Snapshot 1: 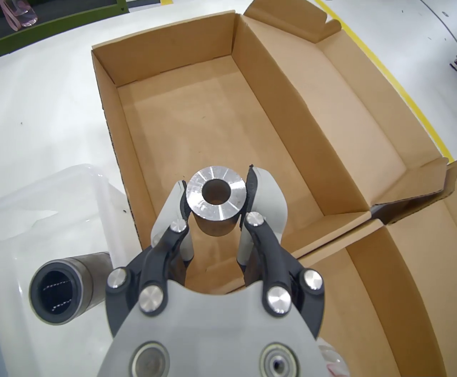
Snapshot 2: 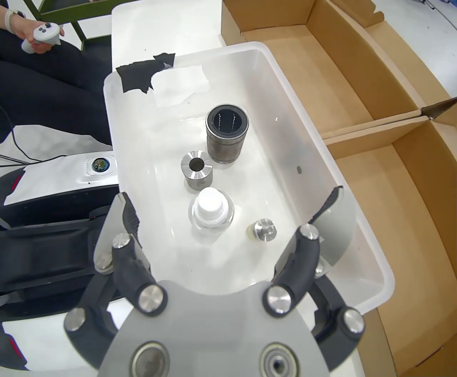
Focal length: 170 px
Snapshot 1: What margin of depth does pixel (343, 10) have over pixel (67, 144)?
~112.8 centimeters.
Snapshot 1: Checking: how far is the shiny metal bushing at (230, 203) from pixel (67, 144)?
~27.7 centimeters.
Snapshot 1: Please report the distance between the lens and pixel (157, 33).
~22.0 centimeters.
